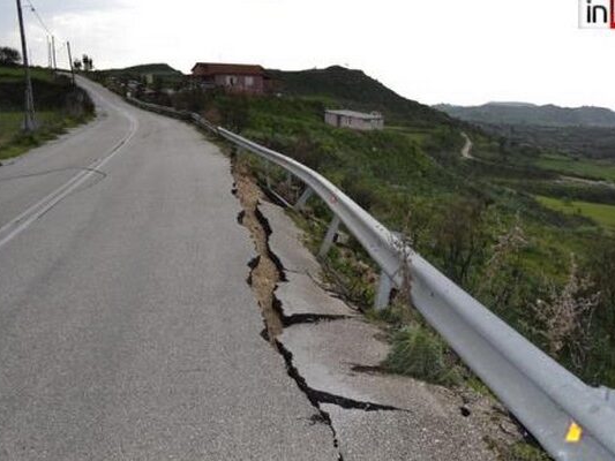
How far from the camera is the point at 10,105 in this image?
6550 cm

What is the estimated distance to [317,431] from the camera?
3252 mm

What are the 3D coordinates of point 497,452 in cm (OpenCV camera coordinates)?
(92, 107, 305)

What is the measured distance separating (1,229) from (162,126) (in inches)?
967

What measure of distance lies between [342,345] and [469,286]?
102 inches

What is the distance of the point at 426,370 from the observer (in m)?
3.98

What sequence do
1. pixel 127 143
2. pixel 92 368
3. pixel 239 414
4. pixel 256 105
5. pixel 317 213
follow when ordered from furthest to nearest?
pixel 256 105, pixel 127 143, pixel 317 213, pixel 92 368, pixel 239 414

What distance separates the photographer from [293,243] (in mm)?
7831

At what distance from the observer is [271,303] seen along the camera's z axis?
18.0 feet

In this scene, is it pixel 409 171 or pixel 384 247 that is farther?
pixel 409 171

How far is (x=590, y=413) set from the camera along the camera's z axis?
2194 mm

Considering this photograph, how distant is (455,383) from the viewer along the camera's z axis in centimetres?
391

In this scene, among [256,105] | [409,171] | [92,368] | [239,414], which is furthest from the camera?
[256,105]

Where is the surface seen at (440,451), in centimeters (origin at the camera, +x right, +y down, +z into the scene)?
(64, 106, 304)

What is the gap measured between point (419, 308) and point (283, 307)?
1416mm

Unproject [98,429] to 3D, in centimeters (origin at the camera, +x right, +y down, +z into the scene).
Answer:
(-106, 102, 329)

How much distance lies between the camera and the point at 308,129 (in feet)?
179

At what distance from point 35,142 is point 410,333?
22.0 meters

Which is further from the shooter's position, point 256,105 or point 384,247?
point 256,105

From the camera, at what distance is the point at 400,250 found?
15.2 feet

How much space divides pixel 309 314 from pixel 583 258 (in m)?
12.8

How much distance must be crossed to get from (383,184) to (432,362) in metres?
19.7

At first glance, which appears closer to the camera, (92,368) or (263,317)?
(92,368)
